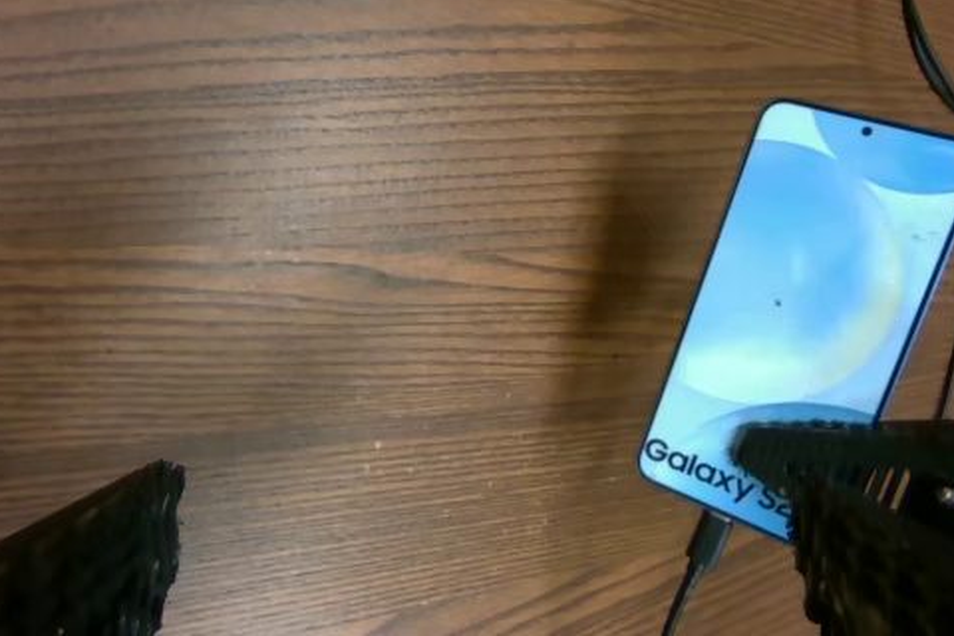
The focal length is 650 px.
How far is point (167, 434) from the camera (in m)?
0.245
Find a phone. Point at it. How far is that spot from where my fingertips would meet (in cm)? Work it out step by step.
Where the fingertips would meet: at (491, 508), depth ≈ 9.5 cm
Phone: at (857, 185), depth ≈ 23.0 cm
Ahead = object depth - fingertip depth = 23.0 - 9.5 = 13.5 cm
Right of the fingertips ≈ 13.0 cm
Down from the fingertips ≈ -6.8 cm
Distance = √(ahead² + right² + down²) = √(13.5² + 13.0² + (-6.8)²) = 19.9 cm
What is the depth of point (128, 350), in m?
0.238
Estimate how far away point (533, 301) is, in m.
0.309
